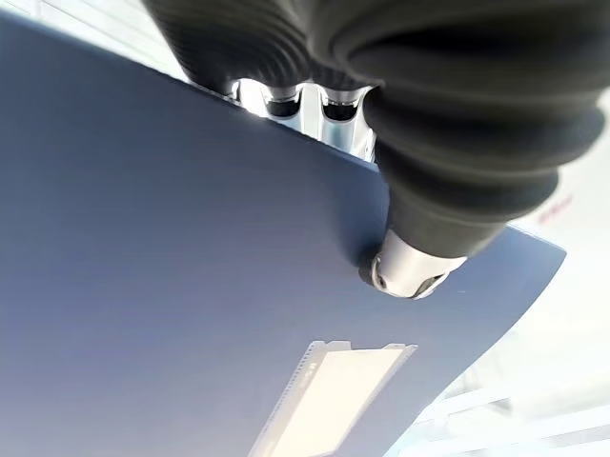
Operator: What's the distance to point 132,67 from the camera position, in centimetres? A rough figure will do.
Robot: 9cm, roughly.
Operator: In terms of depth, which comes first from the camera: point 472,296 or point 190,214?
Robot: Point 190,214 is the nearer one.
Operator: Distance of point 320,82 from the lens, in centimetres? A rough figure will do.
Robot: 10cm, roughly.
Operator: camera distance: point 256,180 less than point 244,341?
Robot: Yep.
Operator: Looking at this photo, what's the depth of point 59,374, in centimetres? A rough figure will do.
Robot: That's 13cm.
